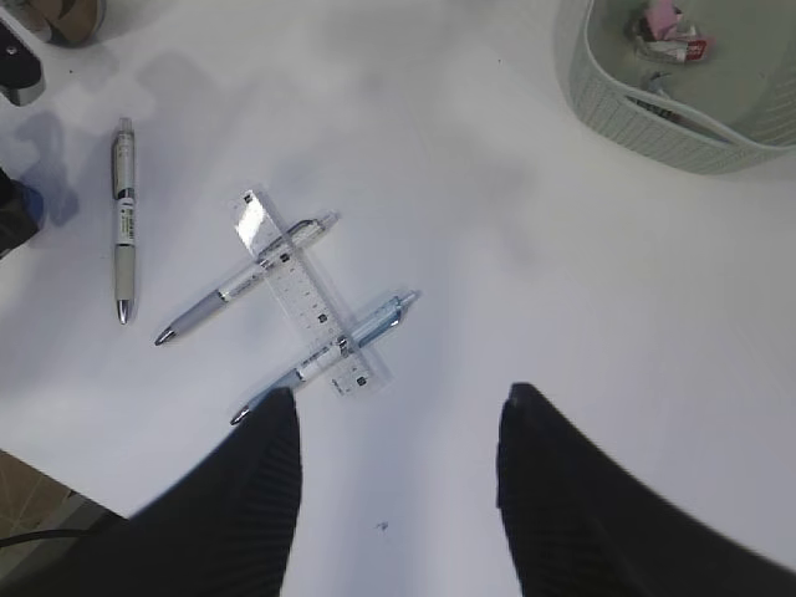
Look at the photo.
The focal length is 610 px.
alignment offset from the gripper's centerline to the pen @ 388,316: 0.001 metres to the right / 0.124 metres down.
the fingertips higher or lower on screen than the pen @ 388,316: Lower.
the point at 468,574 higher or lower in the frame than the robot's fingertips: Lower.
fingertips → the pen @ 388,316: 0.293 metres.
